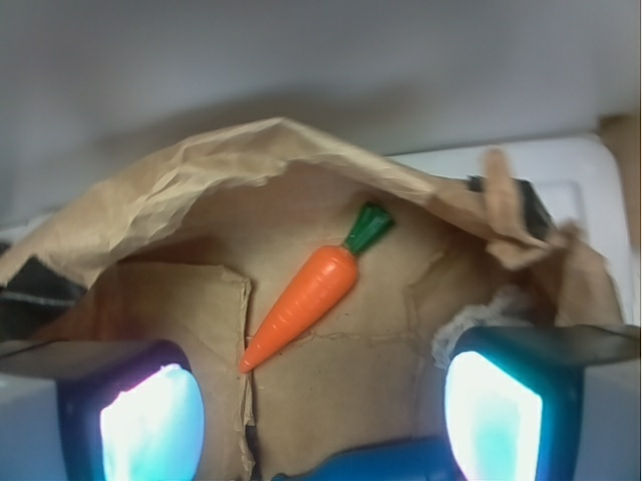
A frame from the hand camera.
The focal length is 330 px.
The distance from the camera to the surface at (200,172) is 115 millimeters.
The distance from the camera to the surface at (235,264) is 213 millimeters.
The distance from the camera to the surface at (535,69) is 129 millimeters.
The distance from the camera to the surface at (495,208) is 88 millimeters.
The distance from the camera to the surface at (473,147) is 193 millimeters.
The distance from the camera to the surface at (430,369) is 195 millimeters.
